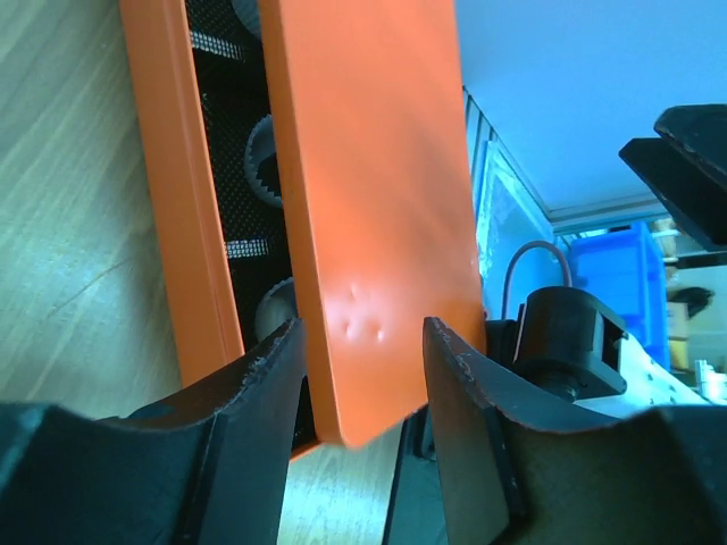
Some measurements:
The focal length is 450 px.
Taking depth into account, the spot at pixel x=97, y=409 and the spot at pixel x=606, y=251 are 29.9 inches apart.
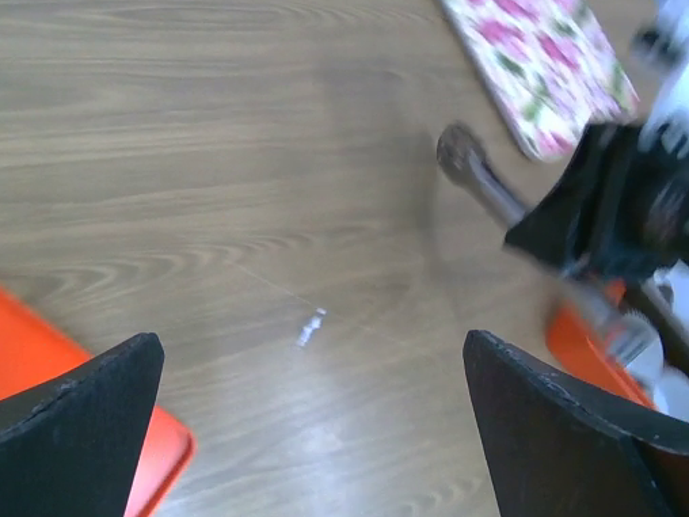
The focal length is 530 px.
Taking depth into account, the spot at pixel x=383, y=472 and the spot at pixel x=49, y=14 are 17.5 inches apart.
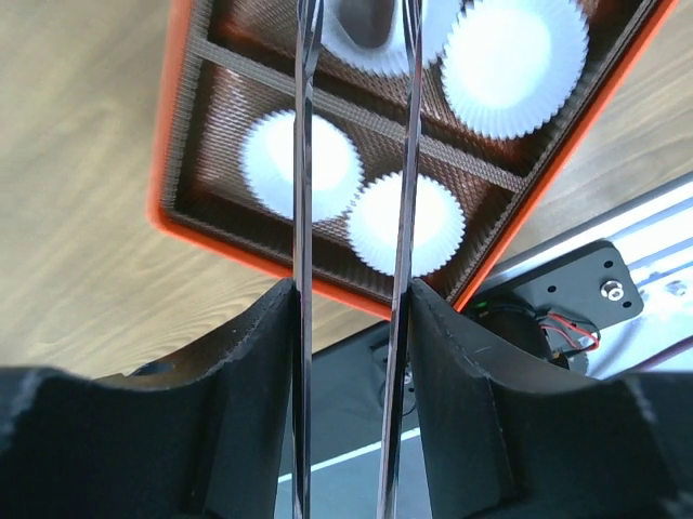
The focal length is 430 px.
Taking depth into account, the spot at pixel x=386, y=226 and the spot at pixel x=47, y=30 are 9.5 inches apart.
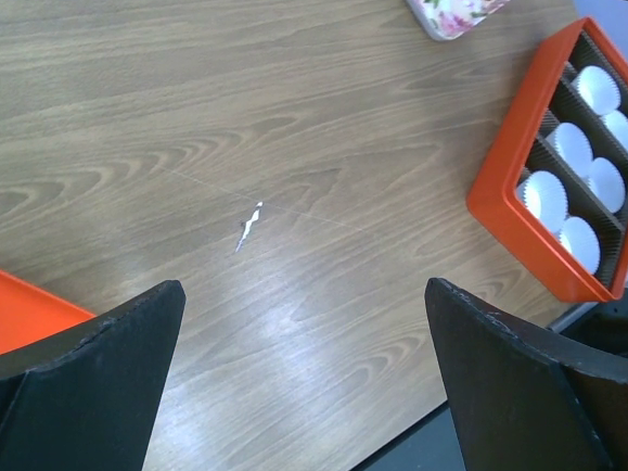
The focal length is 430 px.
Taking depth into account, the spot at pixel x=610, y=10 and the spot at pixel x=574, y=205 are 14.8 inches apart.
